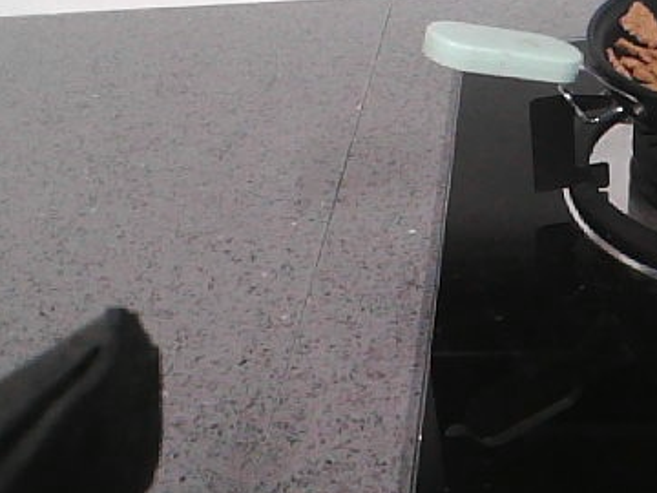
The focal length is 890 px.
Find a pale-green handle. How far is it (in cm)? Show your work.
Position in the image: (466, 48)
Endpoints: (423, 41), (581, 64)
Size in the image = √((581 - 423)² + (64 - 41)²) = 160 px
Physical size ≈ 6.3 cm
Depth = focal length × physical size / size in the image = 890 × 6.3 / 160 = 35.0 cm
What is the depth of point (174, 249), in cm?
44.6
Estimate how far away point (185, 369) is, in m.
0.38
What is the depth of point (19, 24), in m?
0.71
